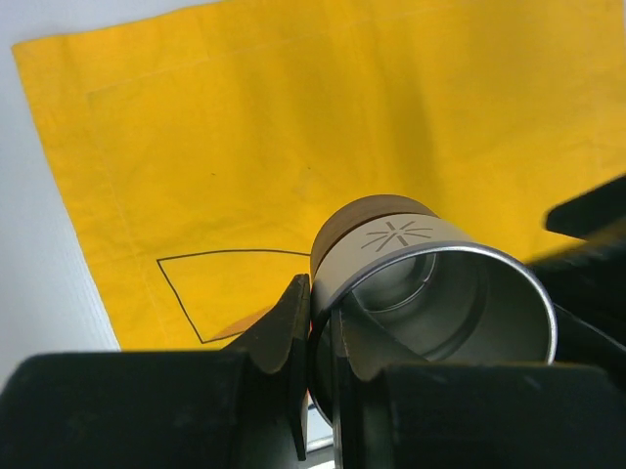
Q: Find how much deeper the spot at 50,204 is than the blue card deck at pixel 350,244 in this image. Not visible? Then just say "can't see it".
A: can't see it
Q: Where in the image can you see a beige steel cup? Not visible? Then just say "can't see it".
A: 430,293
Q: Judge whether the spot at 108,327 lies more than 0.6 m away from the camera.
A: no
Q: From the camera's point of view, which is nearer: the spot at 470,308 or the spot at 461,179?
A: the spot at 470,308
